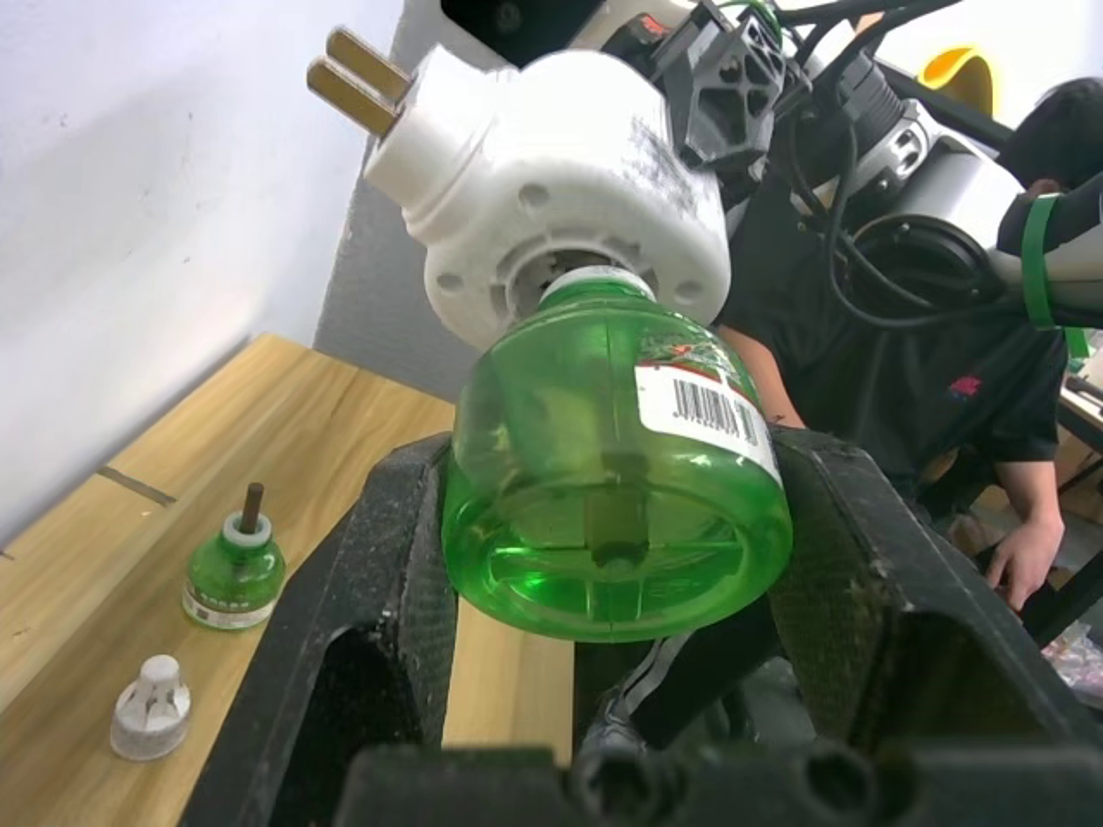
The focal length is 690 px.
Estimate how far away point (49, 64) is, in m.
0.242
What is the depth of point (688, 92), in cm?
13.7
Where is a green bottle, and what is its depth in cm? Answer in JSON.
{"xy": [235, 572], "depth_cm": 31.0}
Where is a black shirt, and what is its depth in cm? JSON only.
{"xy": [978, 383], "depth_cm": 92.7}
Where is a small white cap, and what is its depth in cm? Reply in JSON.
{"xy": [155, 705], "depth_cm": 25.3}
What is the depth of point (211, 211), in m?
0.400
